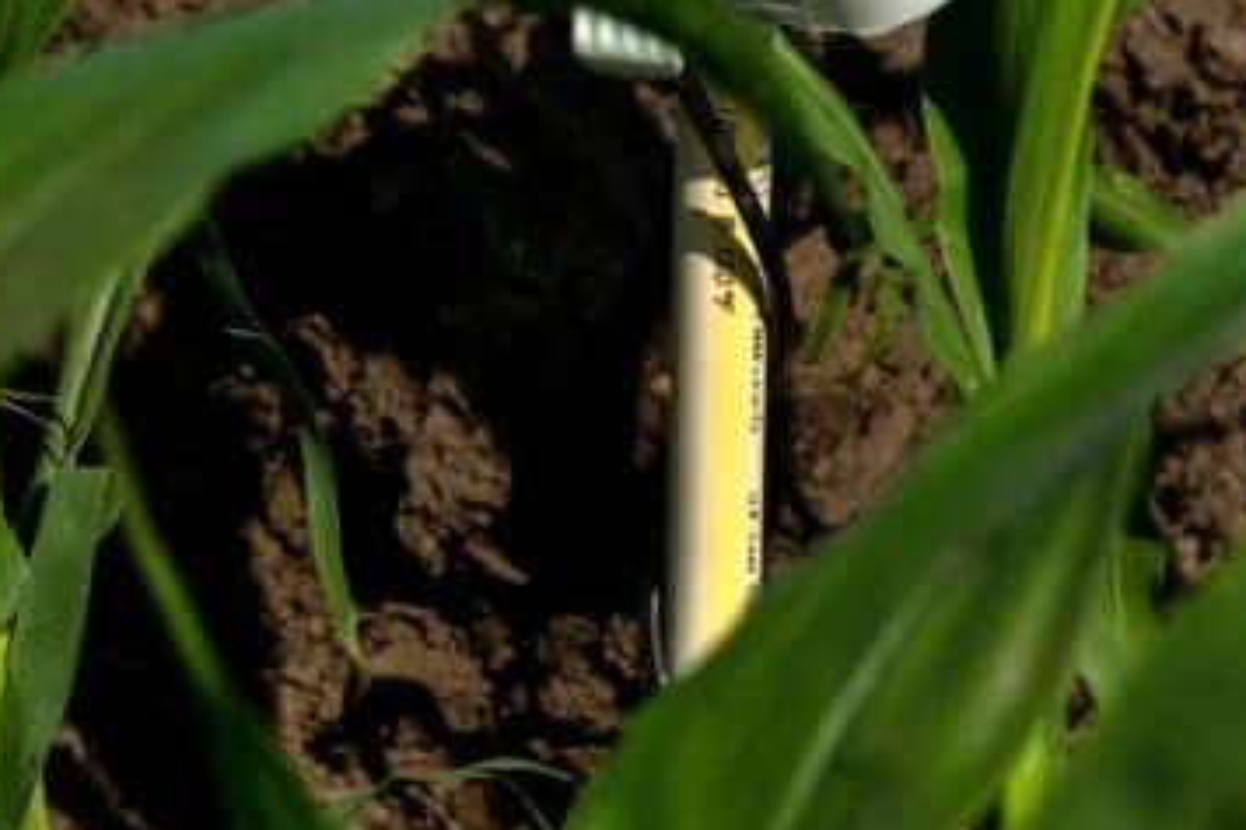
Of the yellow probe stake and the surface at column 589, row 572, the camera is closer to the yellow probe stake.
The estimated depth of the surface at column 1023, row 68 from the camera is one hundred forty-six centimetres.
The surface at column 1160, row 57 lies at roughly one hundred ninety-five centimetres from the camera.
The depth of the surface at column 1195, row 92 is one hundred ninety-four centimetres.
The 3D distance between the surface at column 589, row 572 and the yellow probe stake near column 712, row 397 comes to forty-two centimetres.
